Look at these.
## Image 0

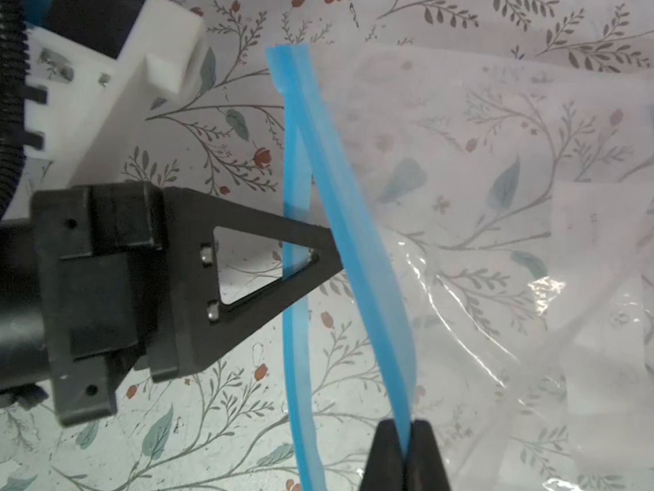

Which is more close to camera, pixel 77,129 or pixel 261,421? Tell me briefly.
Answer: It looks like pixel 77,129 is nearer.
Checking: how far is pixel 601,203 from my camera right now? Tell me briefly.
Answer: It's 192 mm away.
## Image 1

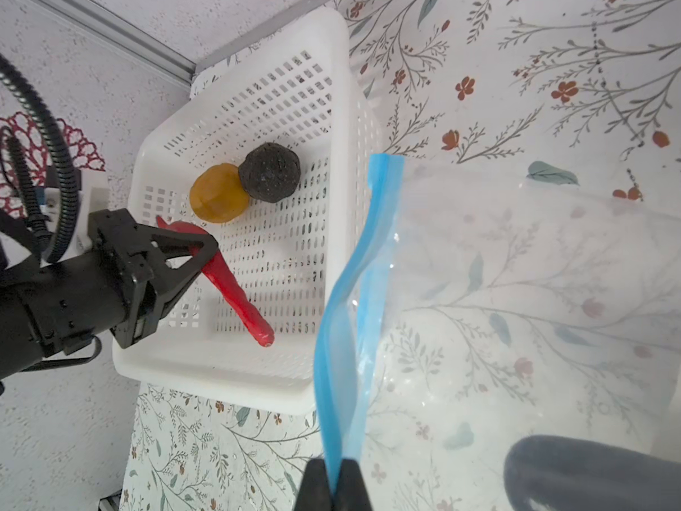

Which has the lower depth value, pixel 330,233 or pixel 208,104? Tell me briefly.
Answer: That would be pixel 330,233.
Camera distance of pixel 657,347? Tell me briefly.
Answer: It's about 206 mm away.
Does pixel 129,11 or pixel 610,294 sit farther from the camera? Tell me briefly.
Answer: Pixel 129,11 lies farther out.
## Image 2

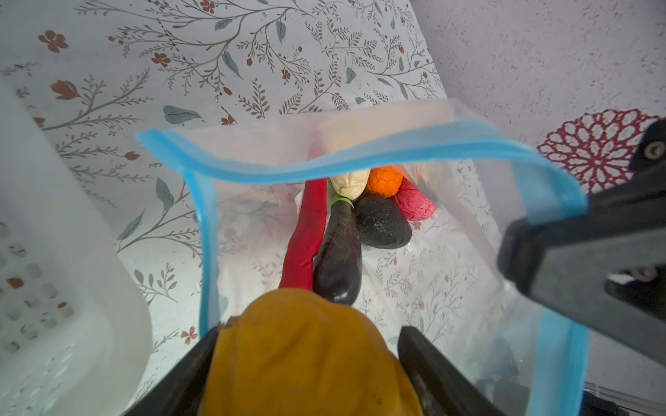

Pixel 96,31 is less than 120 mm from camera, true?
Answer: No.
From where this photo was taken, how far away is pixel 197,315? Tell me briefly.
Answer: Maybe 206 mm.
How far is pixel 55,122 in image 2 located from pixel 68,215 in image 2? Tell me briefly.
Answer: approx 141 mm
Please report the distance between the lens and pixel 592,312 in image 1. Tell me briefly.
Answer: I'd estimate 225 mm.
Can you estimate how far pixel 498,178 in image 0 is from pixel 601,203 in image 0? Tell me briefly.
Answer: Around 60 mm, point to point.
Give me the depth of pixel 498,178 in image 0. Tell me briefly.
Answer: The depth is 210 mm.
